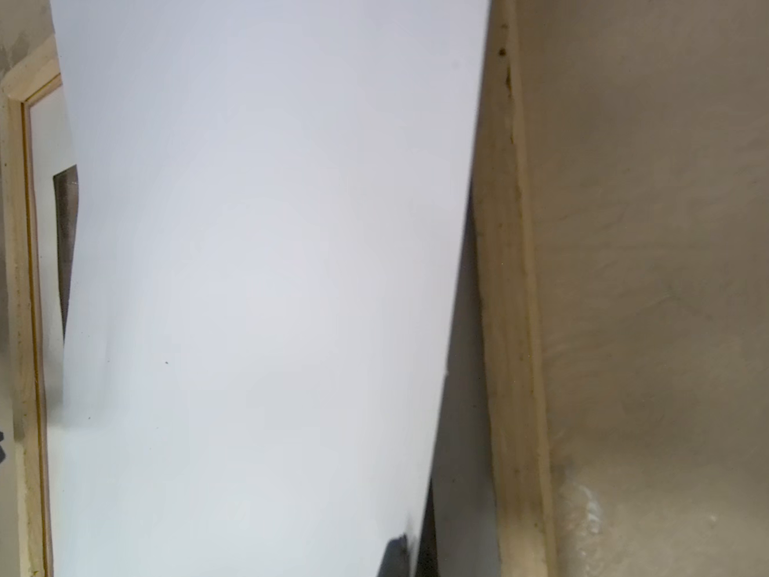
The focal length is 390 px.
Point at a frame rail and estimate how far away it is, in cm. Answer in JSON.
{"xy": [513, 361], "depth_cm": 11.7}
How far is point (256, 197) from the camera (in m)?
0.125
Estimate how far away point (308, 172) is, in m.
0.112
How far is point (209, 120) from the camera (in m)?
0.136
